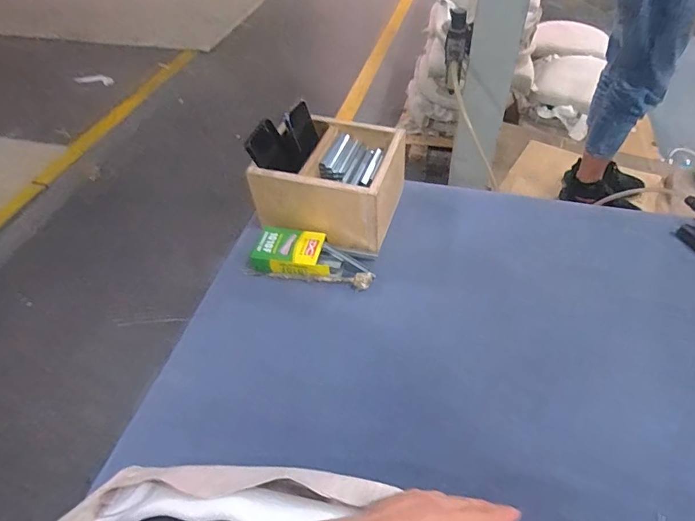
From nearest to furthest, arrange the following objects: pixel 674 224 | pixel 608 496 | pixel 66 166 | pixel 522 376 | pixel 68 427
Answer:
pixel 608 496, pixel 522 376, pixel 674 224, pixel 68 427, pixel 66 166

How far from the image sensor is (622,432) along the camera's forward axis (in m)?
0.525

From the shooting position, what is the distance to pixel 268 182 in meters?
0.693

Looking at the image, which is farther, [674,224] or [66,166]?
[66,166]

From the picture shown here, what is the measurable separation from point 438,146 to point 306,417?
1.736 metres

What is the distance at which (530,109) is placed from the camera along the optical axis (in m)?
1.959

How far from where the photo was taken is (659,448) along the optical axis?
0.510 meters

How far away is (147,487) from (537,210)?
72.6cm

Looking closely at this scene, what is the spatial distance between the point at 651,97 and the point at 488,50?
0.447m

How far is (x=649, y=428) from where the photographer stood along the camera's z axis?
525mm

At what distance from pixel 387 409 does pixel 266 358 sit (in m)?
0.194

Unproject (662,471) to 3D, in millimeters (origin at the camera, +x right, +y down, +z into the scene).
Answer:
(369, 248, 493)

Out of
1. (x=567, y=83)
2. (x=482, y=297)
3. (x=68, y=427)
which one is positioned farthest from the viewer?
(x=567, y=83)

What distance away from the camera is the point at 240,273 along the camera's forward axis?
2.333ft

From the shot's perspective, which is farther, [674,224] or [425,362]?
[674,224]

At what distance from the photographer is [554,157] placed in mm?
1656

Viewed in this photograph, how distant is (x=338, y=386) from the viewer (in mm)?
622

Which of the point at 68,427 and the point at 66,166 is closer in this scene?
the point at 68,427

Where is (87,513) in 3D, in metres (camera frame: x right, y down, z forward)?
(-0.248, 0.242, 0.431)

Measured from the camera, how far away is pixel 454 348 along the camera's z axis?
619mm

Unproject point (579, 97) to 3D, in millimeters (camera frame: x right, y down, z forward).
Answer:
(1029, -720, 1879)

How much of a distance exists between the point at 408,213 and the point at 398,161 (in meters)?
0.097

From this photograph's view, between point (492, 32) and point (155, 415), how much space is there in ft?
3.615
